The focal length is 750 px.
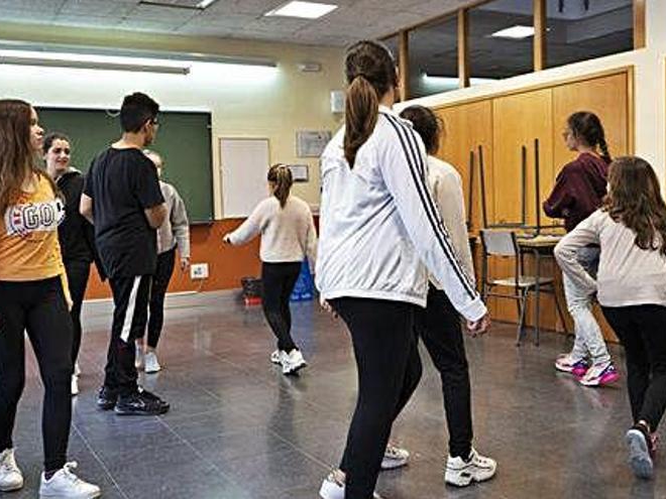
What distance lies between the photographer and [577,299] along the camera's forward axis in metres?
4.53

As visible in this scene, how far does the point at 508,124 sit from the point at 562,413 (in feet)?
11.0

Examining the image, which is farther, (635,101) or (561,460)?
(635,101)

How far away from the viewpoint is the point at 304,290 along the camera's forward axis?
8.53m

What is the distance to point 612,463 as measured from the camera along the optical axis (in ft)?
10.0

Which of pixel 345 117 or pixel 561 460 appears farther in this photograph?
pixel 561 460

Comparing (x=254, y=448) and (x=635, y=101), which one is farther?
(x=635, y=101)

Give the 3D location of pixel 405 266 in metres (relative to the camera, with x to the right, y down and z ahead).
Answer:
(0.20, 0.05, 2.07)

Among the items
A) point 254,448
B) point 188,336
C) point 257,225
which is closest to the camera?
point 254,448

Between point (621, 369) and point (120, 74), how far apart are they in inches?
230

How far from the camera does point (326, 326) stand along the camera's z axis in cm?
666

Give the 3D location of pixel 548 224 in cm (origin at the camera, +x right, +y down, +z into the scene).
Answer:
(179, -21, 620)

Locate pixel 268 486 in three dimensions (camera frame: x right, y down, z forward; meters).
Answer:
(-0.25, 0.92, 2.91)

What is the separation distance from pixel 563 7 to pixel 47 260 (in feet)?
19.2

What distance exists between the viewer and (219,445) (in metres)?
3.45

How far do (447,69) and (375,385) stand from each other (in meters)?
7.01

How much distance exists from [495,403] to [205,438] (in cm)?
155

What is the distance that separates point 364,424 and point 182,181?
258 inches

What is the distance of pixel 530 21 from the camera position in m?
7.37

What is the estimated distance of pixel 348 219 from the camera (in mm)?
2127

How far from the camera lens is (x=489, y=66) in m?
8.14

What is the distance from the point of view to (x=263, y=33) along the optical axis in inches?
325

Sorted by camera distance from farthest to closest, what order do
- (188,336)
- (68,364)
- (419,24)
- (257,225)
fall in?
(419,24) → (188,336) → (257,225) → (68,364)
